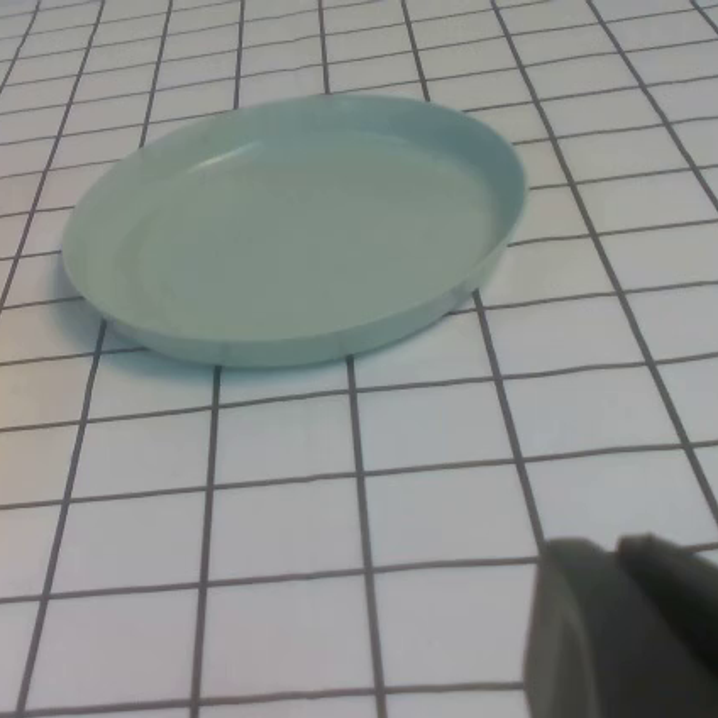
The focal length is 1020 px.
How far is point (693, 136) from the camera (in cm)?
49.6
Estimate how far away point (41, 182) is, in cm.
58.9
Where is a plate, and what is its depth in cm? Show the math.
Position in the image: (310, 229)
Opposite edges: (67, 270), (524, 194)
Apparent size = sqrt((524 - 67)^2 + (270 - 194)^2) = 463 px
Physical size ≈ 20.6 cm
Distance from the camera = focal length * physical size / apparent size = 1020 * 20.6 / 463 = 45.4 cm
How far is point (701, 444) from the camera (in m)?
0.340
